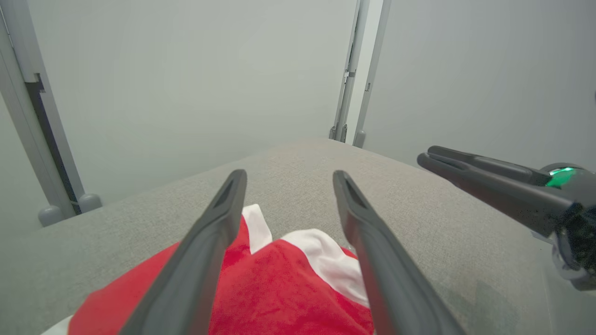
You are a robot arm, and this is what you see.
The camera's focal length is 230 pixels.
Say the depth of point x=203, y=75. Answer: 573 mm
what depth is point x=216, y=70 at Answer: 591 mm
Point x=466, y=311 is how far from the camera? Answer: 220 mm
Please tell me the depth of point x=431, y=273 as seen from the camera. Answer: 253 mm
Determine whether point x=467, y=106 is positioned at a distance of less than 400 mm from the camera. Return a boolean. Answer: false
If you stretched a string from point x=216, y=70 straight to point x=431, y=273, how long would it be? Answer: 617 mm
Distance from camera to point x=455, y=29: does it exceed 330 mm? Return a boolean. Answer: true
